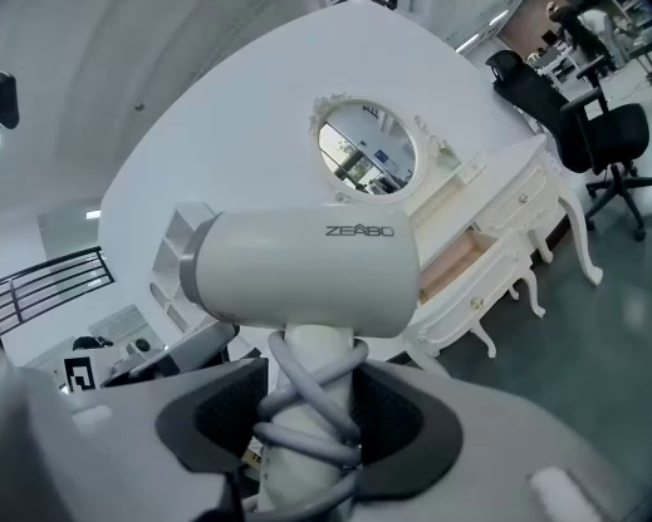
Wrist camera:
Checking: how far is the spot at pixel (141, 223) from my camera right now, in centimeters? Return JSON.
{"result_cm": 137.9}

Report the point-to-point distance between the spot at pixel (406, 254) and the spot at pixel (369, 148). (in centimeters) Return JSON.
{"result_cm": 106.5}

Depth of the spot at pixel (406, 254) from the viewer, in centimeters? Return JSON.
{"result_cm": 8.4}

How much further from the camera does the spot at pixel (369, 148) appear to be than the spot at pixel (318, 436), in centimeters? Return JSON.
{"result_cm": 87.0}

Give the depth of the spot at pixel (302, 408) relative to the camera. (in centimeters) Return JSON.
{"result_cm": 7.4}

